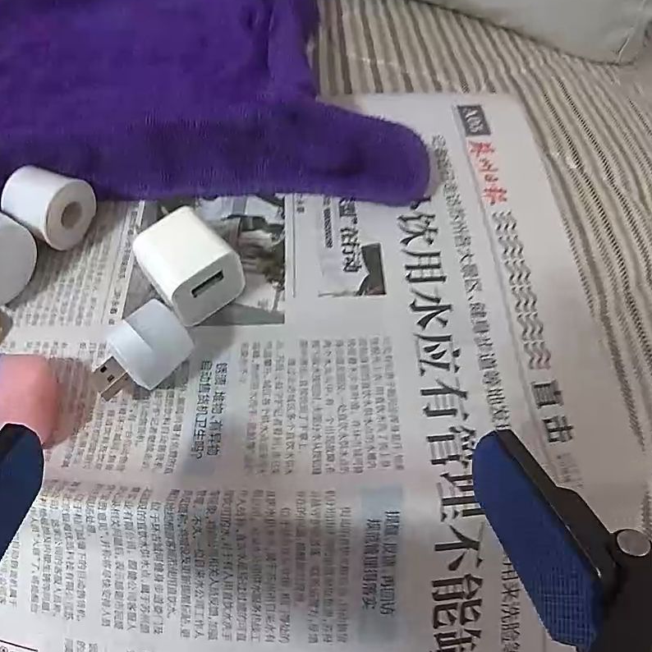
Not the length, the width: how wide is the white charger cube located at column 196, row 273? Use centimetres. Just the number.
2.7

How far off is the white charger cube located at column 196, row 273 from whoever took this picture? Use centimetres. Just the number.
16.1

distance camera the newspaper located at column 255, row 580
Use centimetres. Just the number.
12.7

